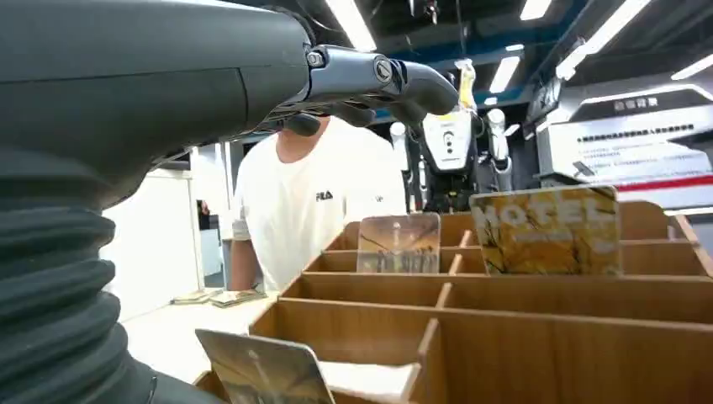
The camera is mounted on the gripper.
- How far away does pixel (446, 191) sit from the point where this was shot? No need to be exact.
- about 2.2 m
